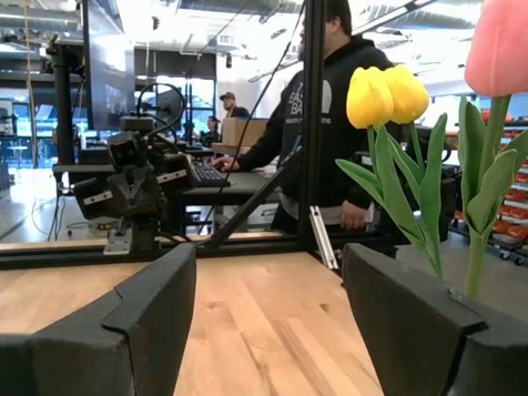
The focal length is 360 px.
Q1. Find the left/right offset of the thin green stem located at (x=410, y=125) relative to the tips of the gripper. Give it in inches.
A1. Right 5 inches.

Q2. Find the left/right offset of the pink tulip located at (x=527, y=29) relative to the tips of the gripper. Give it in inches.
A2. Right 5 inches.

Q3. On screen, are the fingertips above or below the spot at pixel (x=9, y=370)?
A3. Above.

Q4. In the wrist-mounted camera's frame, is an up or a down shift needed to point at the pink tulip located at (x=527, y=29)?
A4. Up.

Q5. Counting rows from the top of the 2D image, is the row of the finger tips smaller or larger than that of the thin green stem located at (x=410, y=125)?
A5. Larger.

